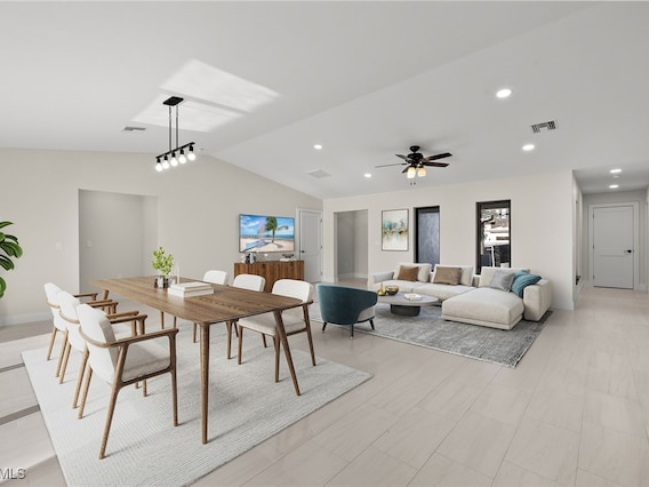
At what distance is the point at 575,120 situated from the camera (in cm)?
426

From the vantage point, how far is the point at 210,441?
1969 millimetres

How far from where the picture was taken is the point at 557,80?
3467mm

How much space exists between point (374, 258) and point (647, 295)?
5.68 m

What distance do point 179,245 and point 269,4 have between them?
16.9ft

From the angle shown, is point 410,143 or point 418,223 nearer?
point 410,143

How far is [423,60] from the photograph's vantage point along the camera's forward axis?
10.1ft

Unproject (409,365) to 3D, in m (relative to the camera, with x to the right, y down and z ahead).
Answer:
(0.82, 1.17, 3.23)

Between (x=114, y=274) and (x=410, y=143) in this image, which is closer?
(x=410, y=143)

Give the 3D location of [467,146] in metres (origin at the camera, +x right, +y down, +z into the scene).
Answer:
(2.26, -1.53, 5.33)

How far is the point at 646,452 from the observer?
1.98 m

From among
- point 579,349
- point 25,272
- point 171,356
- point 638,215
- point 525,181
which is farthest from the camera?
point 638,215

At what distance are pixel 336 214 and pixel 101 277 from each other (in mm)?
5918

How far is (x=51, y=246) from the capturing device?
492 centimetres

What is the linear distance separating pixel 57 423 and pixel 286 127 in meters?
4.55

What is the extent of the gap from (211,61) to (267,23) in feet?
2.29

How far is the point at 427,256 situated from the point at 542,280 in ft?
9.08

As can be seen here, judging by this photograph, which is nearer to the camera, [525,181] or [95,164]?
[95,164]

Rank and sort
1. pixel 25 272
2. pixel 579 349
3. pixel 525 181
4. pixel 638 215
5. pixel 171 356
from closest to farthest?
1. pixel 171 356
2. pixel 579 349
3. pixel 25 272
4. pixel 525 181
5. pixel 638 215

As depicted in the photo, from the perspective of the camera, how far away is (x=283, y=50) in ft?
8.89

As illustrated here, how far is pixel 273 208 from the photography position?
8097 millimetres

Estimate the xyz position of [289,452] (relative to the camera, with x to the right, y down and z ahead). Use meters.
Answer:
(-0.20, 1.21, 1.91)

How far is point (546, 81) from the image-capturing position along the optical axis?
3492mm
